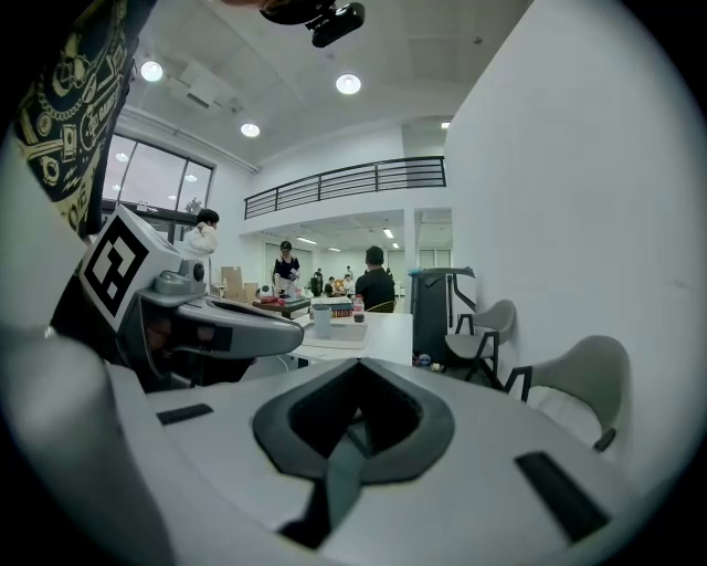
Operator: Range to the spot at [491, 161]? (Unit: m)
Robot: 1.17
Operator: What's the distance from my viewpoint to the cup near [322, 322]? (Unit: m)
Robot: 0.68
Operator: What's the range from the camera to the spot at [429, 149]? (Unit: m)
Robot: 3.71
Operator: From the camera, how far is the spot at [251, 171]? (Unit: m)
Robot: 4.94
Operator: The spot at [272, 212] — depth? (Unit: m)
Robot: 4.54
Operator: Compute the depth of the spot at [319, 187] in camera coordinates. (Unit: m)
Robot: 4.05
